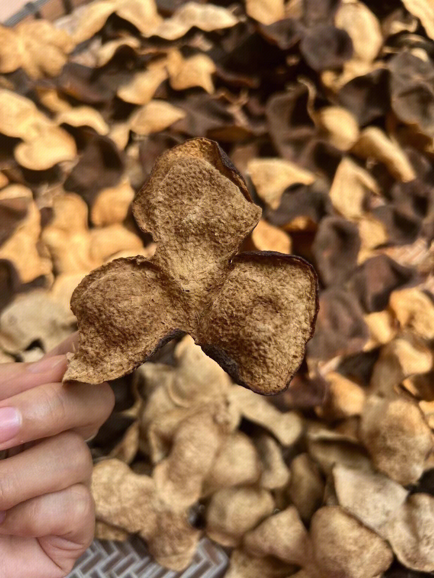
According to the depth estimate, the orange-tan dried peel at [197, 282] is 24 centimeters from the camera.
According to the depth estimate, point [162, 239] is 24 centimeters from the camera.
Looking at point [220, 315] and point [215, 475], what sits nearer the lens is point [220, 315].
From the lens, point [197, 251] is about 24 centimeters away.
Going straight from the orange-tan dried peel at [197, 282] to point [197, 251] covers 1 centimeter.
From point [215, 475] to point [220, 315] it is 14 centimeters.
